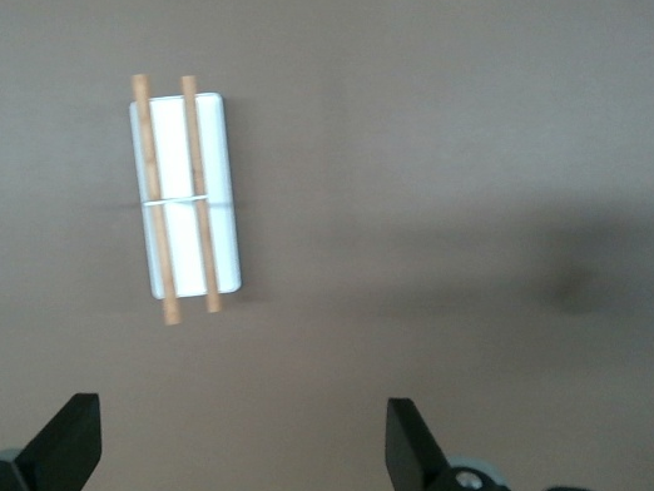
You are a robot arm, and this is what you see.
TCP advance needed to reach the white tray seen at (227, 187): 42.8 cm
the white tray seen at (227, 187) lateral side relative to the gripper: Left
